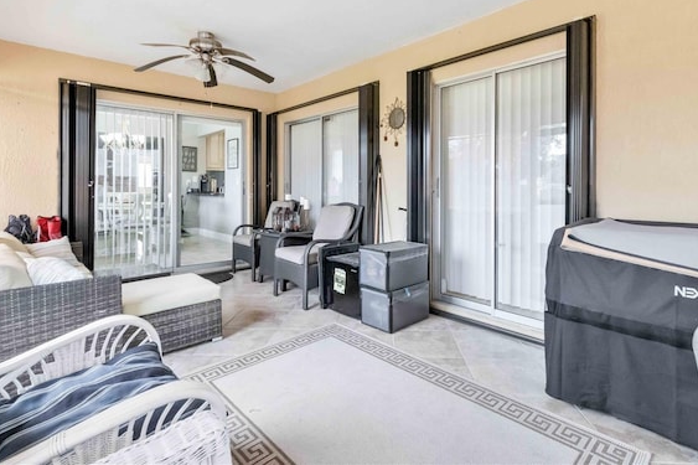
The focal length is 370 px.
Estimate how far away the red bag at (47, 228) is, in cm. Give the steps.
Edges: (49, 216), (49, 240)
Actual size ≈ 24.6 cm
Size in the image = 240 - 216 = 24 px
Depth = focal length × actual size / size in the image = 370 × 24.6 / 24 = 379.2 cm
